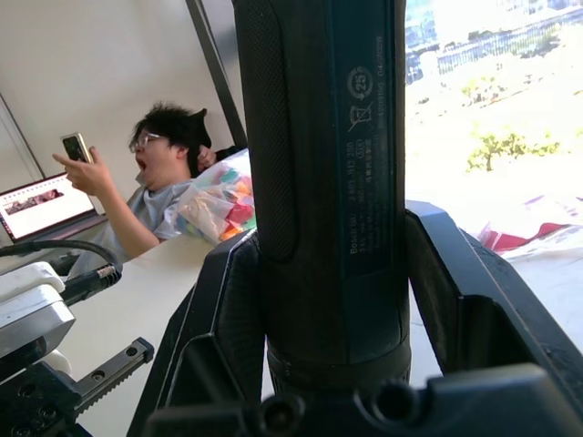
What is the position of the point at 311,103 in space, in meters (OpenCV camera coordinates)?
(0.004, -0.020, 0.065)

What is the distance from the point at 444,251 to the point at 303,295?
30mm

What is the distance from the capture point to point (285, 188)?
7.1 cm

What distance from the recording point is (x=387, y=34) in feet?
0.212

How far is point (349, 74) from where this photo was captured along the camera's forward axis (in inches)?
2.53

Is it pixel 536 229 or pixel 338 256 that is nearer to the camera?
pixel 338 256

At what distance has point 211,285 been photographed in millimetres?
70

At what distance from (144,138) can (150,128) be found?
0.104 ft

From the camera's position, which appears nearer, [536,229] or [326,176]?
[326,176]

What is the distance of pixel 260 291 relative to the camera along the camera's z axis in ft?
0.271

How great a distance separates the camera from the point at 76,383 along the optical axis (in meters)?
0.181

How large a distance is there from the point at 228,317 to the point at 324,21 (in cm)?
5.5

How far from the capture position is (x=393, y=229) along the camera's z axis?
7.5 cm

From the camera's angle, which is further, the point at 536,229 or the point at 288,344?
the point at 536,229

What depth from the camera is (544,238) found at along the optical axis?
0.949 feet

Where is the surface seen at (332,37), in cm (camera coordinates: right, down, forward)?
(0.7, -3.1, 6.2)

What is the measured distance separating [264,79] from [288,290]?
0.043 m

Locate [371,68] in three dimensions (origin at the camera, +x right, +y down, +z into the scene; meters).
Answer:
(0.014, -0.027, 0.065)

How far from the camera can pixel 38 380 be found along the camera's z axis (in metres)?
0.168
